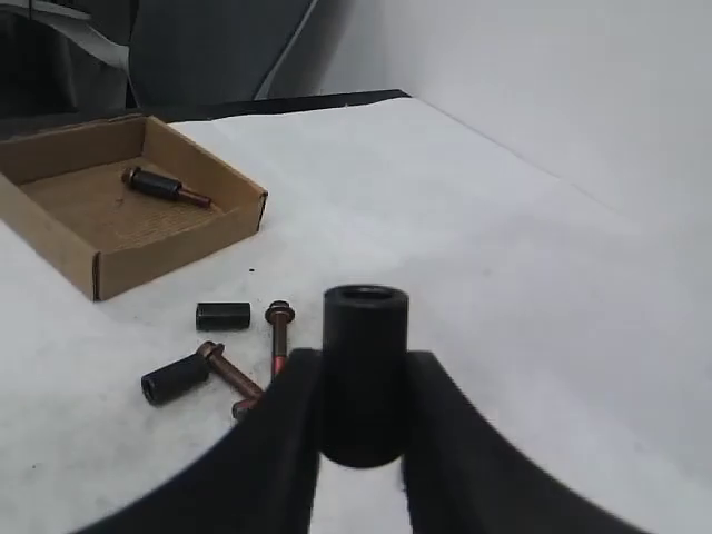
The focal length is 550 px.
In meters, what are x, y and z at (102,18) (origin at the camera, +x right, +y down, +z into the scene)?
(-0.537, -0.476, 1.173)

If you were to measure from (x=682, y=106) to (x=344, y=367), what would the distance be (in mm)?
643

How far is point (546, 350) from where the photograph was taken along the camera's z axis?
42.8 cm

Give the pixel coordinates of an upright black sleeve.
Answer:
[364,379]

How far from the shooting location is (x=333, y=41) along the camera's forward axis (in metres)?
0.956

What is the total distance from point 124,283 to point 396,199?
292 millimetres

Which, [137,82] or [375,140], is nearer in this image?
[375,140]

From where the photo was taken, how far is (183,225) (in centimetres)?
44.3

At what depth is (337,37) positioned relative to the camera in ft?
3.107

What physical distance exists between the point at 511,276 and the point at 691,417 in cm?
17.2

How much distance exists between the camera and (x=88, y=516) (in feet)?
0.821

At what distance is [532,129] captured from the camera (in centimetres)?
74.0

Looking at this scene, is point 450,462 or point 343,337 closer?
point 450,462

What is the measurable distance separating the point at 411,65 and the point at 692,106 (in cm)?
39.7

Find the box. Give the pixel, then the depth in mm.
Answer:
(67, 266), 359 mm

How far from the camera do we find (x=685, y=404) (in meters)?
0.420

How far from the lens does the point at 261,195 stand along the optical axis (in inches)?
17.48

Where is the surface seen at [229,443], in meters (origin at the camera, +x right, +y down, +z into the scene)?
(-0.018, 0.029, 0.079)

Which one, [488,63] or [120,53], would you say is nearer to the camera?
[488,63]
